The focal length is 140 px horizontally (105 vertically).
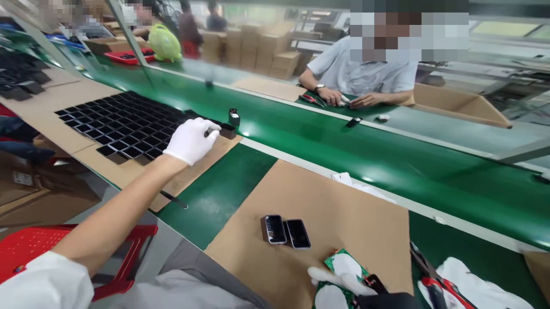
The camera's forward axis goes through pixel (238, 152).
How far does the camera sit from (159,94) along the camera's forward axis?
1.195m

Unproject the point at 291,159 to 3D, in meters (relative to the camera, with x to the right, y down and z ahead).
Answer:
(0.164, 0.028, 0.446)

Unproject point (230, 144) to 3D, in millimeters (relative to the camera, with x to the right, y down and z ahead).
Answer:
(-30, -40, 486)

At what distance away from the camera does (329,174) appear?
415 mm

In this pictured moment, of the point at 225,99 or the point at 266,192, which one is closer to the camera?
the point at 266,192

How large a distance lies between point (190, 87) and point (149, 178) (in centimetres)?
94.0

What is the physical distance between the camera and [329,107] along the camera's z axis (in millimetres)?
737

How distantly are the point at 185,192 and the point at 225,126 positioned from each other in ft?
0.973

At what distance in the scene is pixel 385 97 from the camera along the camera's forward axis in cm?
68.6

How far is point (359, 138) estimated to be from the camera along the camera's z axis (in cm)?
60.2

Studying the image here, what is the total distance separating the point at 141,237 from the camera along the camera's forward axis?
2.670 feet

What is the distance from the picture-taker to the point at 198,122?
0.989 ft

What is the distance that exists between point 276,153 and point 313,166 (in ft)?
0.394

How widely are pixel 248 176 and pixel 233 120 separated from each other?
0.308 metres

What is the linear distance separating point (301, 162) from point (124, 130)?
1.838ft

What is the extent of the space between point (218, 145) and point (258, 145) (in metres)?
0.136

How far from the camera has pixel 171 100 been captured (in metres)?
1.134

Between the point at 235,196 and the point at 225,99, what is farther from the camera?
the point at 225,99

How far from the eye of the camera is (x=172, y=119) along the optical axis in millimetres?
505

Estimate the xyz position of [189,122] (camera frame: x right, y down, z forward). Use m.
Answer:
(-0.106, -0.085, 0.305)
